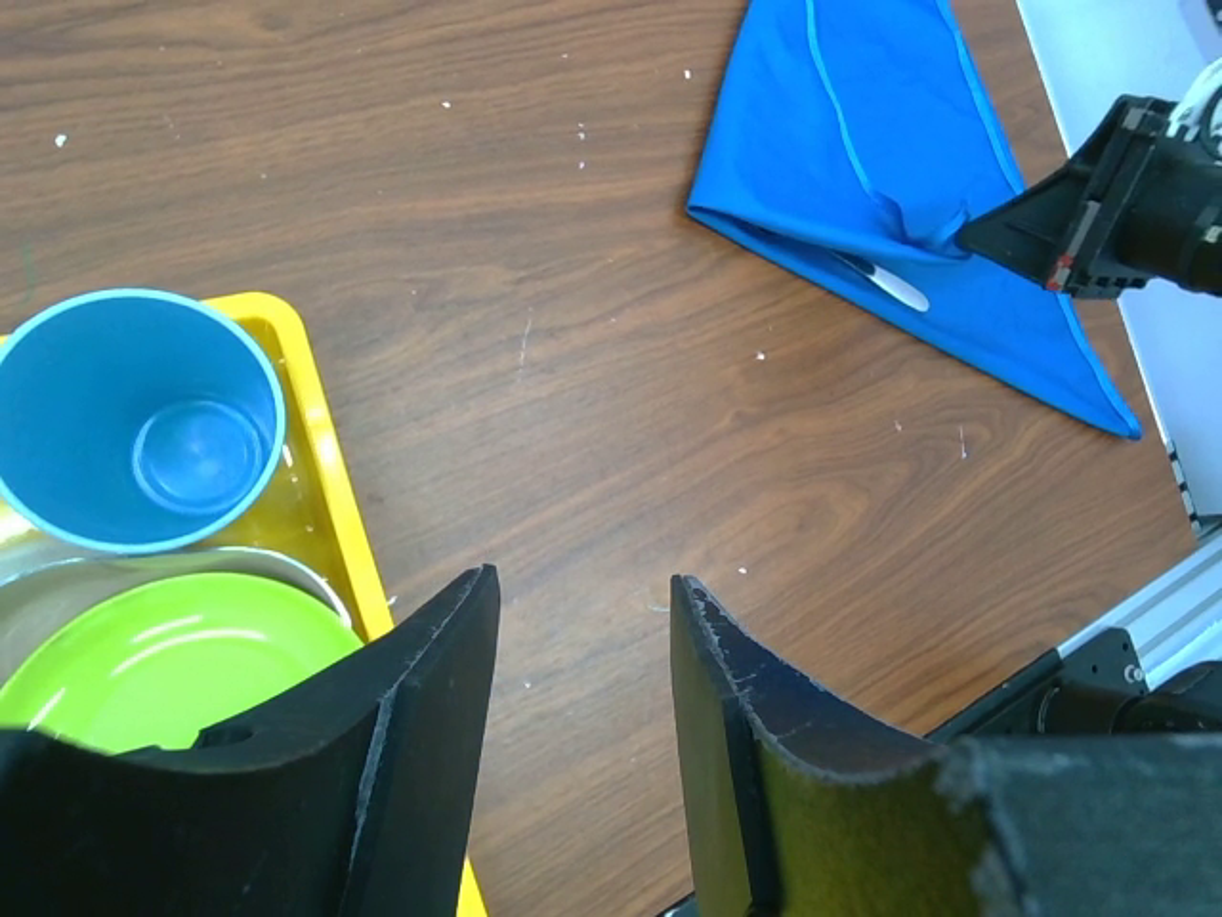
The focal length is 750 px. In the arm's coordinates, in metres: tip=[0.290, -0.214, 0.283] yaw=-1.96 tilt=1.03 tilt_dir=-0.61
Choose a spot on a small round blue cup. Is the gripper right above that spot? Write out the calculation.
Small round blue cup: at (142, 405)
Where the gripper would land: (421, 577)
Error right in the picture: about -0.132 m
Error up in the picture: about 0.077 m
Picture right, in the arm's axes = (cos(yaw), sin(yaw)) = (cos(-1.96), sin(-1.96)) = (-0.379, -0.925)
Picture up, in the arm's axes = (-sin(yaw), cos(yaw)) = (0.925, -0.379)
Move = error right * picture right + error up * picture up = -0.132 * (-0.379, -0.925) + 0.077 * (0.925, -0.379) = (0.121, 0.093) m
Target = tip + move = (0.290, -0.214) + (0.121, 0.093) = (0.411, -0.121) m
Distance to move = sqrt(0.121^2 + 0.093^2) = 0.153 m
Lined up (within 0.02 m)? 0.153 >= 0.02, so no
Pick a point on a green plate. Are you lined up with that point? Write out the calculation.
Green plate: at (176, 654)
Where the gripper would land: (421, 577)
Error right in the picture: about -0.104 m
Error up in the picture: about -0.032 m
Picture right, in the arm's axes = (cos(yaw), sin(yaw)) = (cos(-1.96), sin(-1.96)) = (-0.379, -0.925)
Picture up, in the arm's axes = (-sin(yaw), cos(yaw)) = (0.925, -0.379)
Move = error right * picture right + error up * picture up = -0.104 * (-0.379, -0.925) + (-0.032) * (0.925, -0.379) = (0.010, 0.108) m
Target = tip + move = (0.290, -0.214) + (0.010, 0.108) = (0.300, -0.106) m
Distance to move = sqrt(0.010^2 + 0.108^2) = 0.108 m
Lined up (within 0.02 m)? 0.108 >= 0.02, so no
